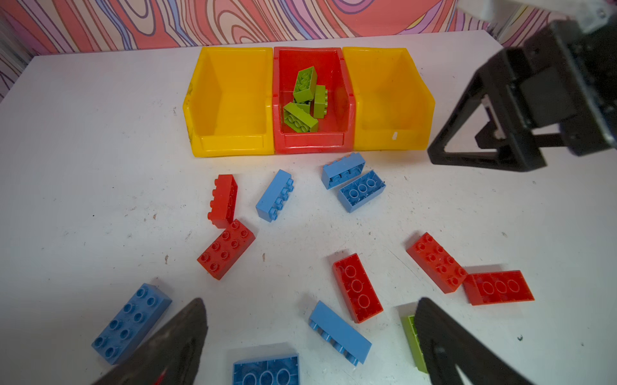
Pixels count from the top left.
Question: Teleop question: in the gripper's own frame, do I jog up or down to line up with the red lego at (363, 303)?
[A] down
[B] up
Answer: [A] down

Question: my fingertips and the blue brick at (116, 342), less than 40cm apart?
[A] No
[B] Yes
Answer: [B] Yes

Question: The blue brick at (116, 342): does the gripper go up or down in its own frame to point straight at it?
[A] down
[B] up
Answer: [A] down

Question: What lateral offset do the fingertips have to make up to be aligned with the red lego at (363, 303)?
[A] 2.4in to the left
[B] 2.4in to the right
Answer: [B] 2.4in to the right

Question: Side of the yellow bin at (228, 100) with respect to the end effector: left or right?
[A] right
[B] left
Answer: [B] left

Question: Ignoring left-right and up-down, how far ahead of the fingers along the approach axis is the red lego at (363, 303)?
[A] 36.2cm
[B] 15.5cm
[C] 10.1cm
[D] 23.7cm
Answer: [C] 10.1cm

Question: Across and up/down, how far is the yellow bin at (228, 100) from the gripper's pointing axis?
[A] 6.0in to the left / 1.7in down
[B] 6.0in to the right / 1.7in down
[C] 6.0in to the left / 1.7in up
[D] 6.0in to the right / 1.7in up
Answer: [C] 6.0in to the left / 1.7in up

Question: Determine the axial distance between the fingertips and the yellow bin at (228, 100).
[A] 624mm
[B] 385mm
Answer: [B] 385mm

